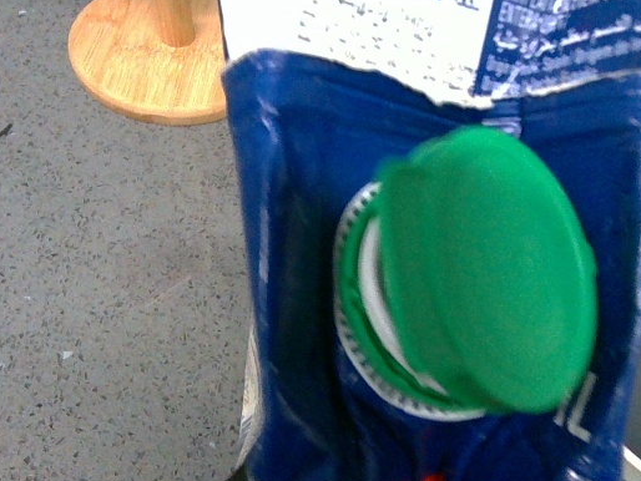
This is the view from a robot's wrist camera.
Query: Camera distance of the surface at (24, 329)? [inches] Number only.
Result: 9.1
Query: Nearer to camera: the surface at (115, 186), or the surface at (488, 441)?
Result: surface at (488, 441)
Query: Compute the depth of the surface at (617, 116) in camera coordinates. [inches] Number only.
Result: 2.4
Query: Tell me the distance from the viewpoint to the surface at (331, 289). [inches] Number only.
Result: 2.6
Query: Verify: the surface at (307, 115) has smaller depth from the camera than the surface at (122, 201). Yes or no?
Result: yes
Query: Taking depth into account, what's the distance between the surface at (307, 115) and the surface at (331, 289)? [inches] Number only.
Result: 0.9
